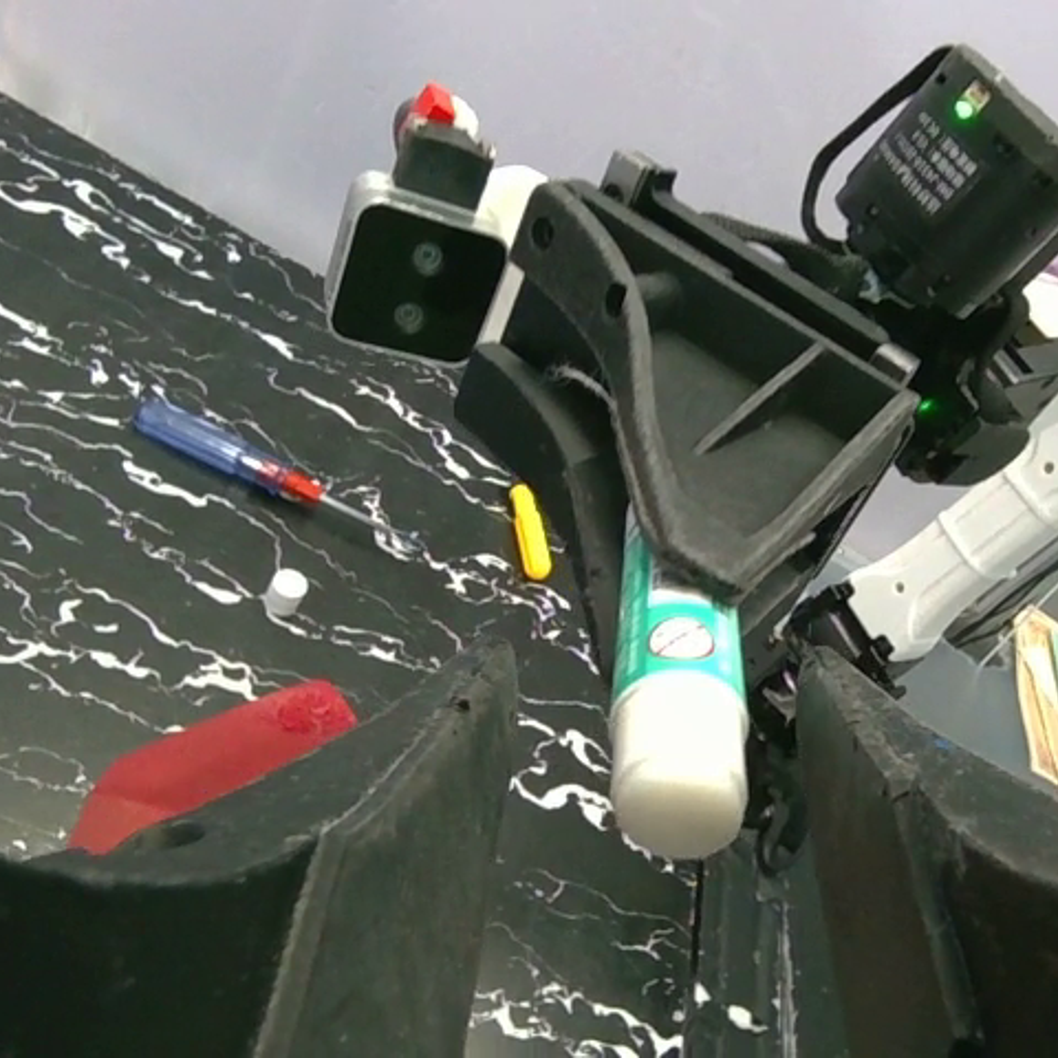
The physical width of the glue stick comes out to 18 mm.
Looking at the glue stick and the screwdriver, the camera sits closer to the glue stick.
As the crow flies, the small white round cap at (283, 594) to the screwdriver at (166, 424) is 142 mm.
